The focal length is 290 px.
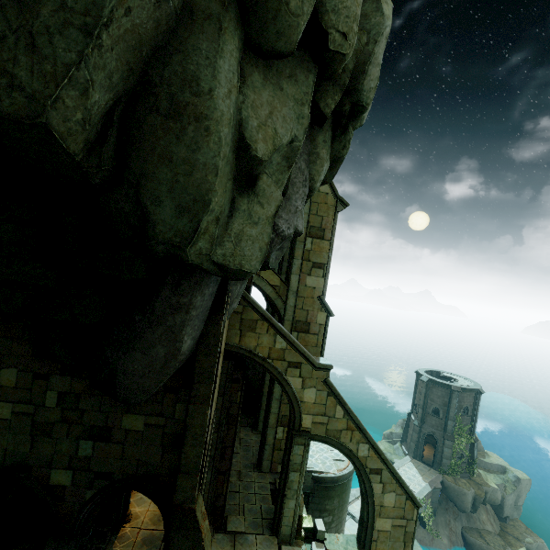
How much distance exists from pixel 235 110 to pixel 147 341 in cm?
528

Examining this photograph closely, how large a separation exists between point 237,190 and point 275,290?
1030 centimetres

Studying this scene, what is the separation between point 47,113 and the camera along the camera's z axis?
12.4 ft

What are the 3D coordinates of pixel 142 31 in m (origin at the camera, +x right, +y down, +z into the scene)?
(-1.92, -3.53, 4.32)

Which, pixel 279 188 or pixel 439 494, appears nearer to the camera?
pixel 279 188

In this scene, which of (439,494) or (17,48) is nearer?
(17,48)

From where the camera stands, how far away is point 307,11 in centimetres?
577

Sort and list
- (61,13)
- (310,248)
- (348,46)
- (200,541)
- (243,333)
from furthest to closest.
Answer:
1. (310,248)
2. (243,333)
3. (200,541)
4. (348,46)
5. (61,13)

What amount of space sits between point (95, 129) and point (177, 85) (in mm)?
1541

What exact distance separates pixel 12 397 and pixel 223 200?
24.2 feet

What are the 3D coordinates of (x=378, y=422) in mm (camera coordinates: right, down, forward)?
(26825, 38279, 75409)

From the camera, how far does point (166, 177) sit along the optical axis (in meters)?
5.55

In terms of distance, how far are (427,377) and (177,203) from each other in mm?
38303

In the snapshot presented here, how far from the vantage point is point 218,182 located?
5.72 m

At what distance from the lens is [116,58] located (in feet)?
13.7

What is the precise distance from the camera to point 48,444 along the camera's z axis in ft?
24.5

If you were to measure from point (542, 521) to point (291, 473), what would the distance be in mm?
62599

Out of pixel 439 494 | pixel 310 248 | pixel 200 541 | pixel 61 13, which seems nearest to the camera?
pixel 61 13

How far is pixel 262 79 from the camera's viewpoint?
20.4 feet

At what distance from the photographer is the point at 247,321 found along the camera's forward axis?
11.9 meters

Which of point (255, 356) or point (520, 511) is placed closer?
point (255, 356)

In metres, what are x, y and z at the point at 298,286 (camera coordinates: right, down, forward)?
(1.33, 0.62, 16.37)

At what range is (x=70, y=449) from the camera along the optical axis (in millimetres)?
7532
